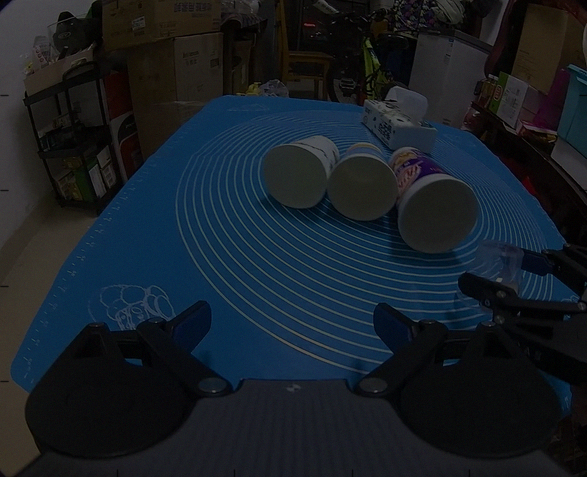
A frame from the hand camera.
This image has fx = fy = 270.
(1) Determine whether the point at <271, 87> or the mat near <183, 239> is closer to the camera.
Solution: The nearer one is the mat near <183, 239>.
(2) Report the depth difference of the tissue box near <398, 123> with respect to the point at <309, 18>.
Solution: Around -1.888 m, I think.
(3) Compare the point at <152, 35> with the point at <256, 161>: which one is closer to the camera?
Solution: Pretty sure it's the point at <256, 161>.
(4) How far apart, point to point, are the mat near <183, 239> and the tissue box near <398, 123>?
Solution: Around 0.360 m.
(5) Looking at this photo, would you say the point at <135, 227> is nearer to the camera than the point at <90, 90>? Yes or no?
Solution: yes
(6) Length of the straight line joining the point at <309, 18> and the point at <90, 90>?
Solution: Approximately 2.602 m.
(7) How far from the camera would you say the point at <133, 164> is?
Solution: The camera is 1.053 m from the point at <133, 164>.
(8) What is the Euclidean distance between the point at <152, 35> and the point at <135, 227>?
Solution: Estimated: 0.792 m.
